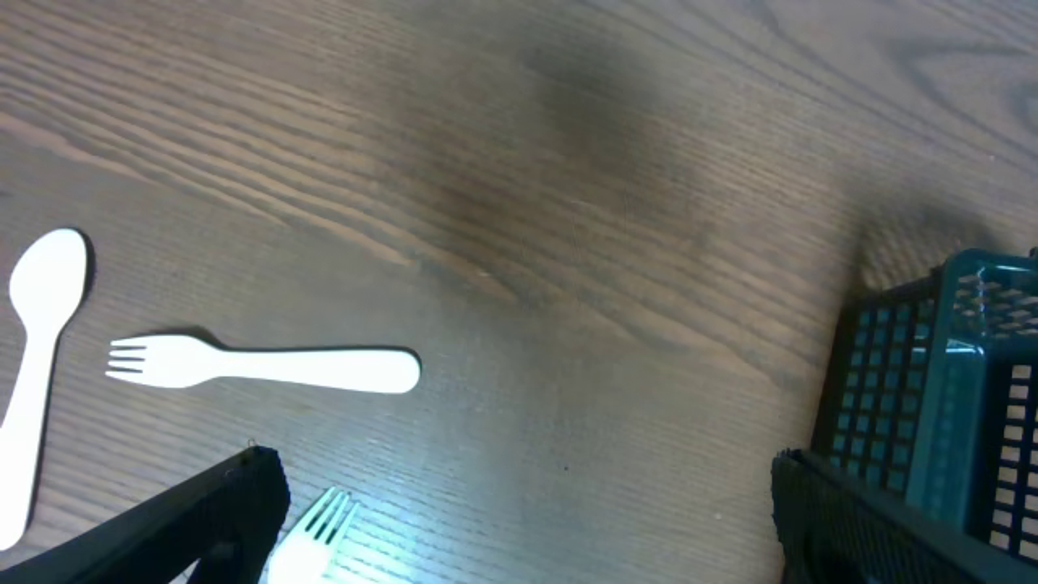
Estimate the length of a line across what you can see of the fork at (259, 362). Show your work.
Real span ≈ 16.2 cm
Edges: (109, 359), (421, 366)
Span in pixels = √((421 − 109)² + (366 − 359)²) = 312 px
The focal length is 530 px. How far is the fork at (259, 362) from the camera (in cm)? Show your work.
Depth = focal length × real span ÷ span in pixels = 530 × 16.2 ÷ 312 = 27.5 cm
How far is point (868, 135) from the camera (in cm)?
34.9
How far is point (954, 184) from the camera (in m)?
0.352
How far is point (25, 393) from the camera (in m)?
0.266
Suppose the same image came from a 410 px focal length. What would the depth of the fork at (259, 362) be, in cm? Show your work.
Depth = focal length × real span ÷ span in pixels = 410 × 16.2 ÷ 312 = 21.3 cm
